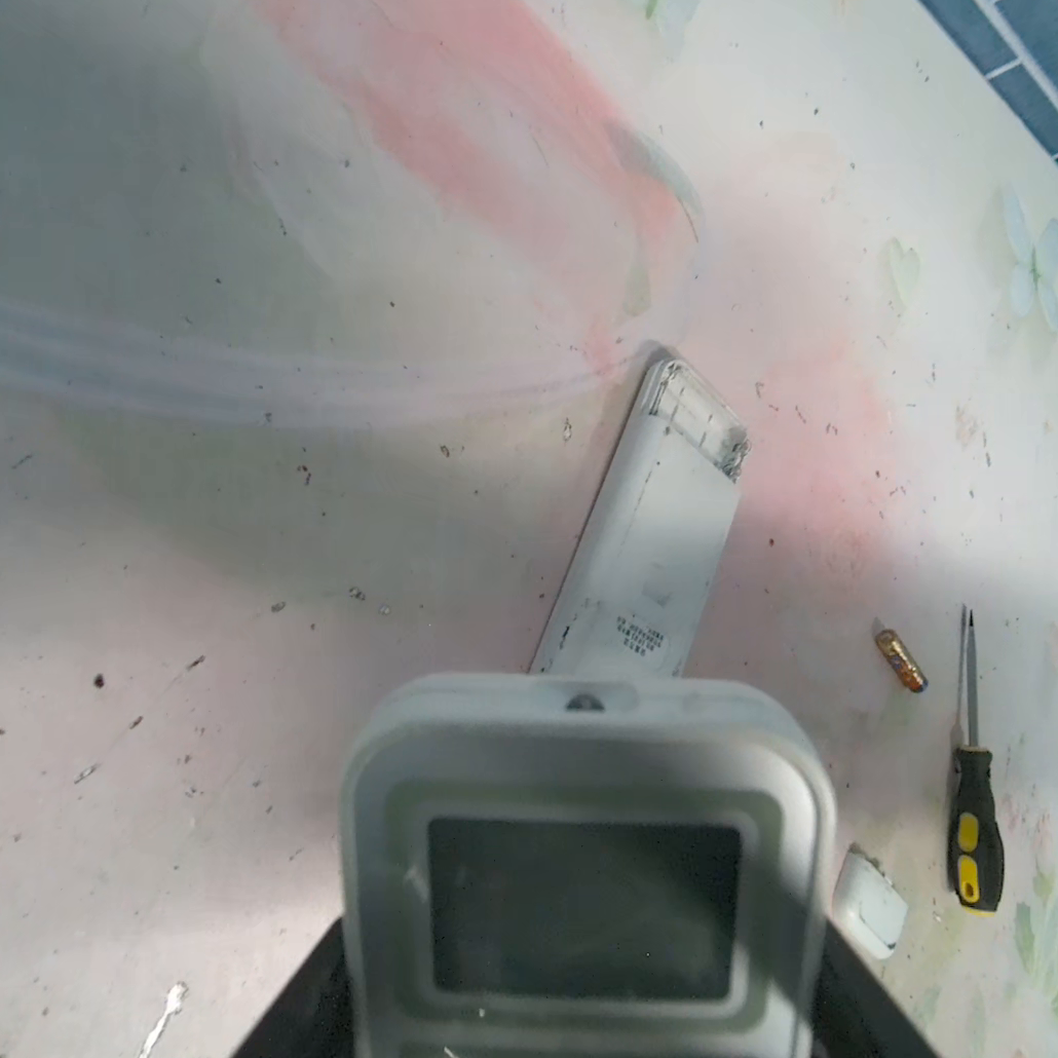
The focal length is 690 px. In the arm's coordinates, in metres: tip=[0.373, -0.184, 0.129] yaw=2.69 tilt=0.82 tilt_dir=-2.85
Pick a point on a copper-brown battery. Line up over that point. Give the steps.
Copper-brown battery: at (891, 644)
Where the gripper would land: (567, 941)
Error right in the picture ≈ 0.294 m
Error up in the picture ≈ 0.014 m
Picture right, in the arm's axes = (cos(yaw), sin(yaw)) = (cos(2.69), sin(2.69)) = (-0.900, 0.436)
Picture up, in the arm's axes = (-sin(yaw), cos(yaw)) = (-0.436, -0.900)
Move = error right · picture right + error up · picture up = 0.294 · (-0.900, 0.436) + 0.014 · (-0.436, -0.900) = (-0.271, 0.116) m
Goal = tip + move = (0.373, -0.184) + (-0.271, 0.116) = (0.102, -0.068) m
Length of the move = √((-0.271)² + 0.116²) = 0.295 m
Lined up already (within 0.02 m)? 0.295 ≥ 0.02, so no
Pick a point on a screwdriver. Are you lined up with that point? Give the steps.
Screwdriver: at (973, 810)
Where the gripper would land: (567, 941)
Error right in the picture ≈ 0.370 m
Error up in the picture ≈ -0.077 m (as if seen from straight overhead; perspective puts the point's pixel above the landing spot)
Picture right, in the arm's axes = (cos(yaw), sin(yaw)) = (cos(2.69), sin(2.69)) = (-0.900, 0.436)
Picture up, in the arm's axes = (-sin(yaw), cos(yaw)) = (-0.436, -0.900)
Move = error right · picture right + error up · picture up = 0.370 · (-0.900, 0.436) + (-0.077) · (-0.436, -0.900) = (-0.299, 0.231) m
Goal = tip + move = (0.373, -0.184) + (-0.299, 0.231) = (0.074, 0.047) m
Length of the move = √((-0.299)² + 0.231²) = 0.378 m
Lined up (within 0.02 m)? 0.378 ≥ 0.02, so no
